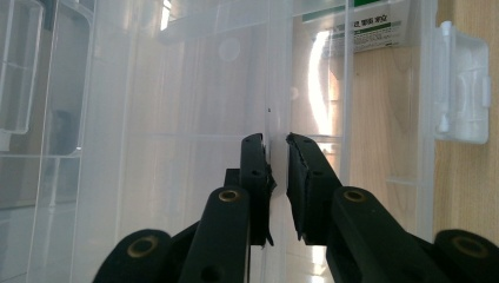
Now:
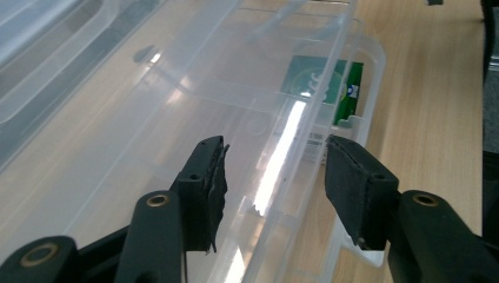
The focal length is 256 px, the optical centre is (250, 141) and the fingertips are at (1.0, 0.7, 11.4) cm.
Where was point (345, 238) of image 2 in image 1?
[436, 132]
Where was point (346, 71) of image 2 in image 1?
out of view
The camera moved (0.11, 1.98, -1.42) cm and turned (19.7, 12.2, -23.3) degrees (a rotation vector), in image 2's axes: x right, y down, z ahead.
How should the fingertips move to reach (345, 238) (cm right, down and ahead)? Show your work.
In image 1: (436, 132)
Lens distortion: small
With the camera's turn undone = (436, 132) rotated by (-19.7, -12.2, 23.3) degrees = (348, 280)
Shift in y = 280 − 238 = 42 px
Pixels from centre = 280 − 141 = 139 px
Depth = (focal length × move down − pixels from centre × move ahead) / shift = (256 × 1.98 − 139 × (-1.42)) / 42 = (506.88 − (-197.38)) / 42 = 704.26 / 42 = 16.8 cm
Right of the camera = (x − centre x) × depth / focal length = (345 − 250) × 16.8 / 256 = 6.2 cm
Down from the camera = (y − centre y) × depth / focal length = (238 − 141) × 16.8 / 256 = 6.4 cm
From the fingertips = (right, down, depth) − fingertips = (6.2, 6.4, 16.8) − (1.0, 0.7, 11.4) = (5.2, 5.7, 5.4) cm
Between the fingers? no
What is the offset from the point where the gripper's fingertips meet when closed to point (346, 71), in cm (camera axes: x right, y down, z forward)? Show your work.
In image 1: out of view, so can't triangulate
Estimated depth ≈ 25.1 cm
Right of the camera = (x − centre x) × depth / focal length = (346 − 250) × 25.1 / 256 = 9.4 cm
Down from the camera = (y − centre y) × depth / focal length = (71 − 141) × 25.1 / 256 = -6.9 cm
From the fingertips = (right, down, depth) − fingertips = (9.4, -6.9, 25.1) − (1.0, 0.7, 11.4) = (8.4, -7.6, 13.7) cm
Between the fingers? no
